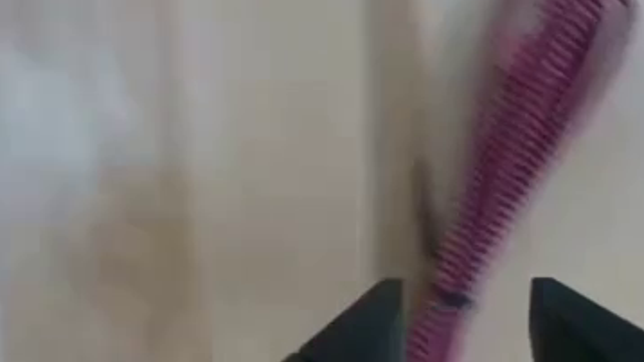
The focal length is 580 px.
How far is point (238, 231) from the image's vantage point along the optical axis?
145mm

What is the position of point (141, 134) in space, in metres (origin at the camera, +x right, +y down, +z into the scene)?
(-0.040, -0.010, 0.141)

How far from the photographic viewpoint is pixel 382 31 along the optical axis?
0.142 metres

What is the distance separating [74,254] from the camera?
0.143m

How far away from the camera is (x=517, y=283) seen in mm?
152

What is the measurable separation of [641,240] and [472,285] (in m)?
0.053

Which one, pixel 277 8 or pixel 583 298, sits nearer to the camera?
pixel 583 298

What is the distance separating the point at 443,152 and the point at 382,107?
0.76 inches

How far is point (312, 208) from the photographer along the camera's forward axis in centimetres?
14.6

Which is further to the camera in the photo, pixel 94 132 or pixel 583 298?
pixel 94 132

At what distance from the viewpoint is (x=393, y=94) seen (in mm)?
144

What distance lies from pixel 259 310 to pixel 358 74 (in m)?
0.063

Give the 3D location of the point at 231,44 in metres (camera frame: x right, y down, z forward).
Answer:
(-0.020, -0.031, 0.140)

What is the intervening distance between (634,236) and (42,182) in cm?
15.1

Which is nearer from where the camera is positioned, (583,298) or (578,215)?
(583,298)

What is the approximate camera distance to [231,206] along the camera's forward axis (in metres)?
0.144

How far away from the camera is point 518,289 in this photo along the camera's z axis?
152 mm
